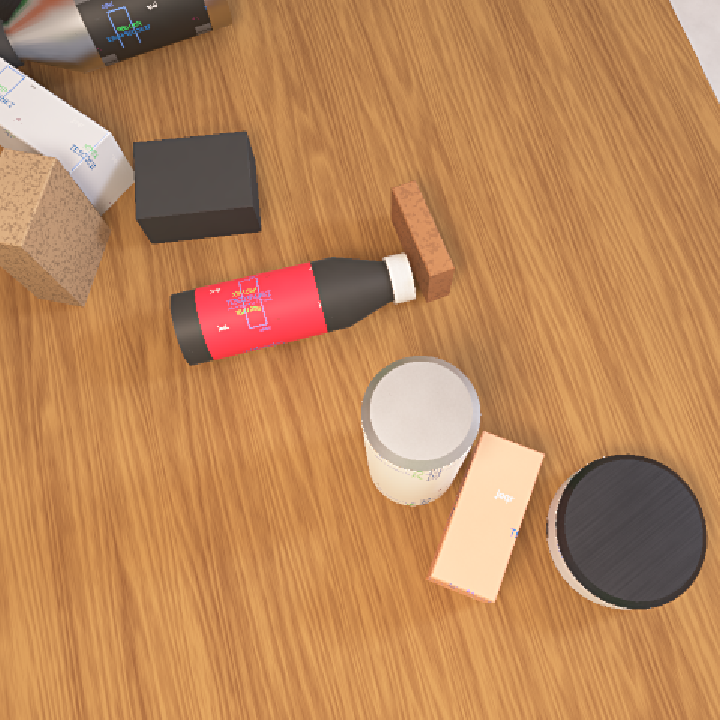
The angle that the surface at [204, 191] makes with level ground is 0°.
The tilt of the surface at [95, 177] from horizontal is 90°.
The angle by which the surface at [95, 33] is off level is 64°.
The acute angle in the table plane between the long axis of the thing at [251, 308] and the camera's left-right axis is 14°.
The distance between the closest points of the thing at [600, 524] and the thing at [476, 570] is 2 cm.
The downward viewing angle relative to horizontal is 72°.
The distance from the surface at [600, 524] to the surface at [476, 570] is 8 cm.
